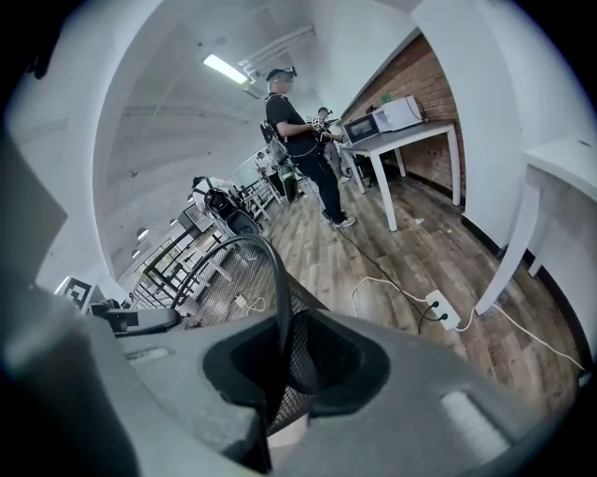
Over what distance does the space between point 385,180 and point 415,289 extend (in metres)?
0.789

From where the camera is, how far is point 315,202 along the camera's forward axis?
280.4 centimetres

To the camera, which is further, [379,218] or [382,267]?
[379,218]

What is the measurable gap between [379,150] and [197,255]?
3212 mm

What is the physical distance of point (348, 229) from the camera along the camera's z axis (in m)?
1.542

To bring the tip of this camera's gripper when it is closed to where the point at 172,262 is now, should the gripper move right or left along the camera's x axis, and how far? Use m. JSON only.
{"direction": "left", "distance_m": 2.242}

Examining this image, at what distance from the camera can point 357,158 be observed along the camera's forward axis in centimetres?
202.1

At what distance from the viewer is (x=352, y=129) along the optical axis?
129.1 cm

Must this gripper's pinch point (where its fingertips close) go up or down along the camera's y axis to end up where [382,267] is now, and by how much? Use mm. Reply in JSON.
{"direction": "down", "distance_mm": 151}

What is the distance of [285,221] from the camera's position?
2858 mm

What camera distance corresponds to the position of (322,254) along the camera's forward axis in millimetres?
1445

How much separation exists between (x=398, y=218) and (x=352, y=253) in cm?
61.8

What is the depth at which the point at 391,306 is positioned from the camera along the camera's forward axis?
71.2 cm

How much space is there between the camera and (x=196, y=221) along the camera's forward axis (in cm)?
194.5

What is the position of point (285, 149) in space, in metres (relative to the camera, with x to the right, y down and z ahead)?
(-0.128, -0.838, 1.159)

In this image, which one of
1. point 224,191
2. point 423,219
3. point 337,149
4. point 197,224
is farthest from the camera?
point 337,149

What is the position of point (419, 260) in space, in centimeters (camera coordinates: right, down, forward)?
(84.1, 14.0, 81.3)

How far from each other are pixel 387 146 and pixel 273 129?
3.116ft

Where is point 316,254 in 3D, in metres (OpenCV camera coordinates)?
(0.180, 0.154, 1.491)

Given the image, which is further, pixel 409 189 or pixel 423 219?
pixel 409 189

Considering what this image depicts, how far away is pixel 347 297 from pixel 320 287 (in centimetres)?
26.0

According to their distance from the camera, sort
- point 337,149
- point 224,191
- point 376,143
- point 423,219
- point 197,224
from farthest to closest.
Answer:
point 337,149, point 197,224, point 224,191, point 423,219, point 376,143

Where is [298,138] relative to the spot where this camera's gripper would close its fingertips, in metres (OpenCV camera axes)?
(-0.001, -0.968, 0.990)

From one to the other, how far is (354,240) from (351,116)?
10.174 ft

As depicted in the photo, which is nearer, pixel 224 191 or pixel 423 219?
pixel 423 219

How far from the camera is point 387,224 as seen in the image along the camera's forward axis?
1.266 metres

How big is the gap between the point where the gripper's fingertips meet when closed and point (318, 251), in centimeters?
144.2
